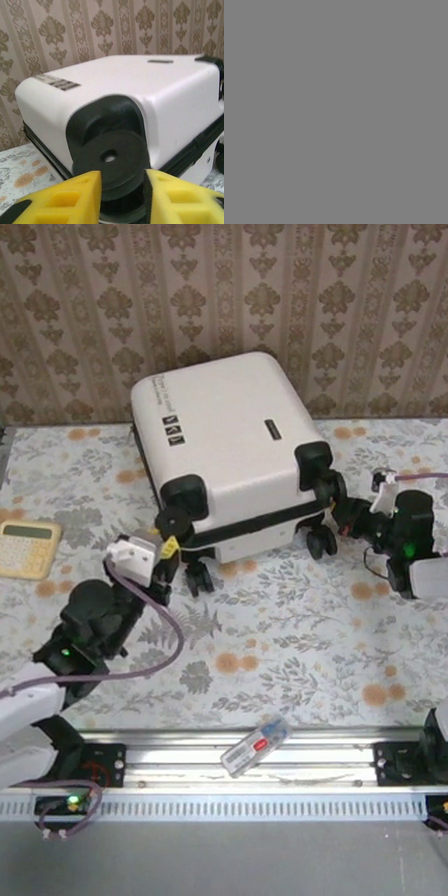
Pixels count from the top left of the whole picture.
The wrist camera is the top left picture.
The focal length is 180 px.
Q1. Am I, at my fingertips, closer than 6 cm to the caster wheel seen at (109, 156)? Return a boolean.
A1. True

